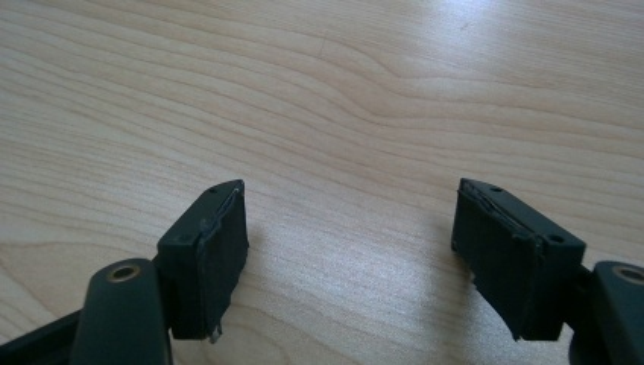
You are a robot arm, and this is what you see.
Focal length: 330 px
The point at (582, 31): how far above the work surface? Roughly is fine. Its height is 0 millimetres.
